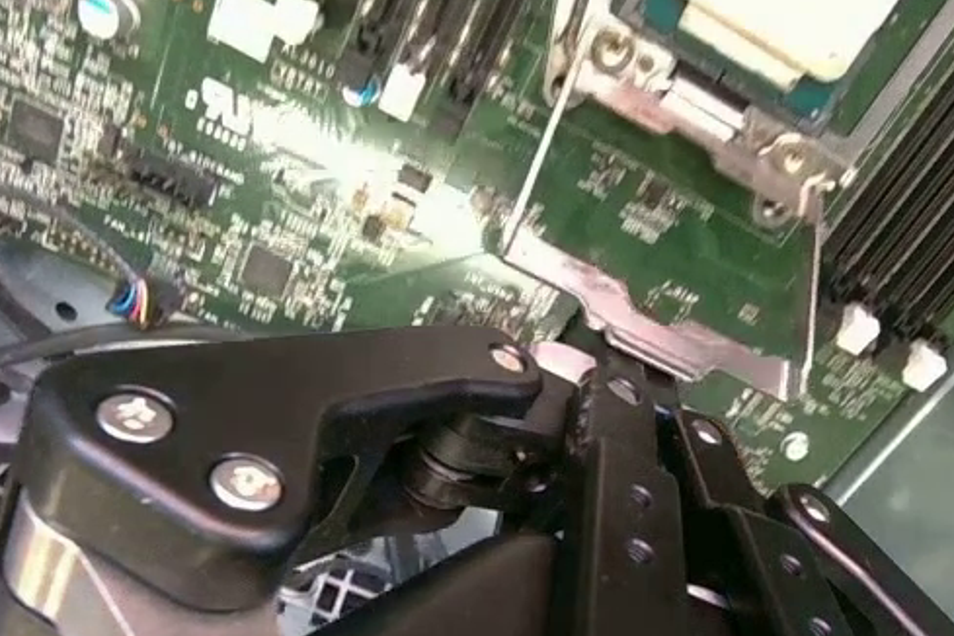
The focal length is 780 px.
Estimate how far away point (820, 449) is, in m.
0.219
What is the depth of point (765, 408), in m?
0.213
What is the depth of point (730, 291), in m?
0.196
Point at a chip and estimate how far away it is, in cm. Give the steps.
Pixel: (34, 129)
Opposite edges: (8, 124), (61, 139)
Size in pixels = sqrt((61 - 8)^2 + (139 - 124)^2) = 55 px
Actual size: about 1.2 cm
Distance from the camera = focal length * actual size / size in pixels = 780 * 1.2 / 55 = 17.0 cm
